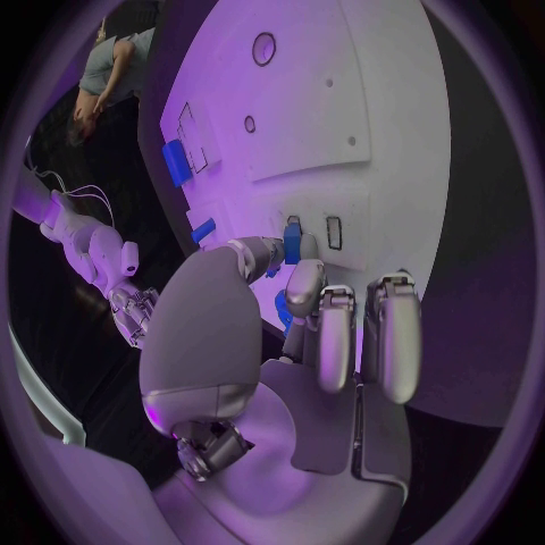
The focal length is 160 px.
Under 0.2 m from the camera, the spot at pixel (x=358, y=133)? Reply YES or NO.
YES
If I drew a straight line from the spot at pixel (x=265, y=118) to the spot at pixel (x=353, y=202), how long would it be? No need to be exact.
I get 0.08 m.
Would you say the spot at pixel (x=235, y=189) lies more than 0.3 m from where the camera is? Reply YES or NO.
NO
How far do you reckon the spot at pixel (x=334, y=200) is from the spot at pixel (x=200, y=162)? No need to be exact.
My estimate is 0.15 m.
